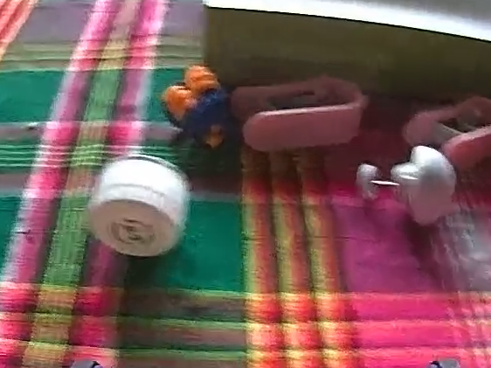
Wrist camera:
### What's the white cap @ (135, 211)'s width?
2.7 cm

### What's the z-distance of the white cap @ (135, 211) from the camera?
14.6 cm

